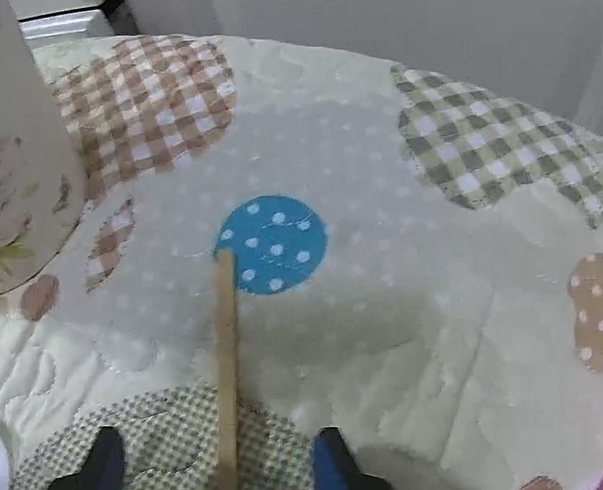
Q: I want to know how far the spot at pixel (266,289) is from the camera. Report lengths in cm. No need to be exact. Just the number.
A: 15
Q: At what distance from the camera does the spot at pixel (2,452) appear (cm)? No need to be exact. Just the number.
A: 13
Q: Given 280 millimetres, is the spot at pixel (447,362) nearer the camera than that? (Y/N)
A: Y
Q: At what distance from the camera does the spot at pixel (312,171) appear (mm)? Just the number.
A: 179
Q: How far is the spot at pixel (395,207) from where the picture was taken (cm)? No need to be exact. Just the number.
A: 17
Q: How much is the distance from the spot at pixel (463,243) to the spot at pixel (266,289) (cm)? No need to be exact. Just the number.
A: 8
